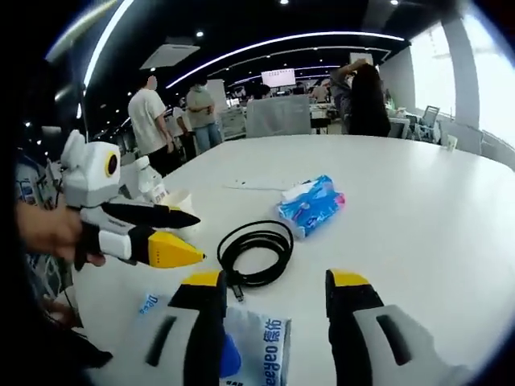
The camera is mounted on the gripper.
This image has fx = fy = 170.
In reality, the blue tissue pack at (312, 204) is 0.083 m wide.
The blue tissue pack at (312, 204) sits 0.300 m from the camera.
